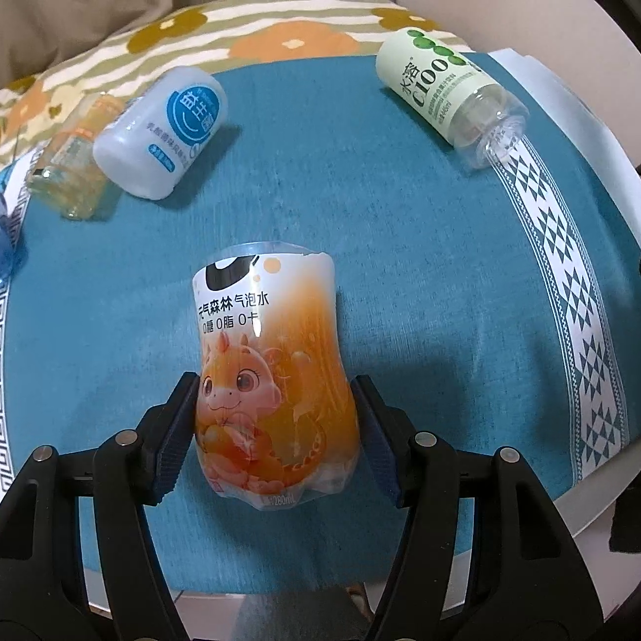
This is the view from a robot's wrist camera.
1. Trimming the picture from its left side, which would disappear sooner: the orange dragon-print cup @ (270, 374) or the white-blue cup @ (163, 132)?
the white-blue cup
2. Counting pixel columns from the left edge, does the white-blue cup @ (163, 132) come after the middle column?
no
3. In a list sorted by increasing x-coordinate, would an object exactly at the image centre come after or before the blue cloth @ (428, 275)?
before
4. Swinging the camera right or left: which one points it more away from the blue cloth @ (428, 275)?
left
5. If the lens is focused on the white-blue cup @ (163, 132), should I tell the photographer to turn the focus farther or nearer to sharpen the orange dragon-print cup @ (270, 374)?
nearer
